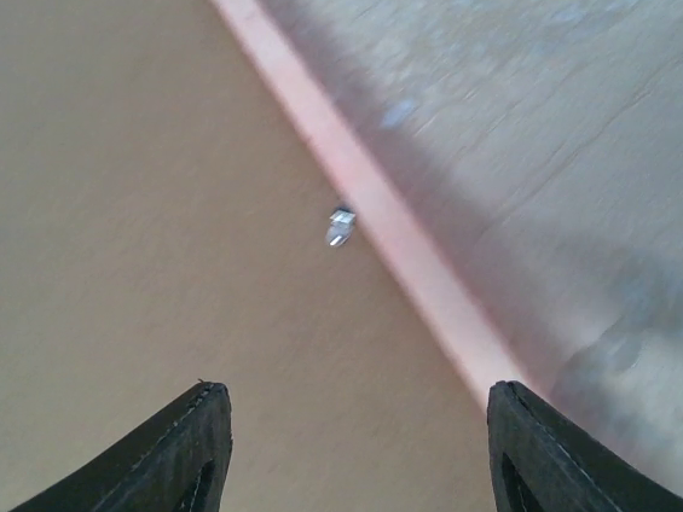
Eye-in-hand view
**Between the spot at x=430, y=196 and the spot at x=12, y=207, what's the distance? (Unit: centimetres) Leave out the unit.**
22.6

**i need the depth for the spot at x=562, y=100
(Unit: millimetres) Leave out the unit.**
163

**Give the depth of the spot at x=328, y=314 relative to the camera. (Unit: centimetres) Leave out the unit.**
18.2

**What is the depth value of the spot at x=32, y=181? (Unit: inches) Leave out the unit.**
10.1

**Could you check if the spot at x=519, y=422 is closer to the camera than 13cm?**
Yes.

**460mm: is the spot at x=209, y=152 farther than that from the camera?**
No.

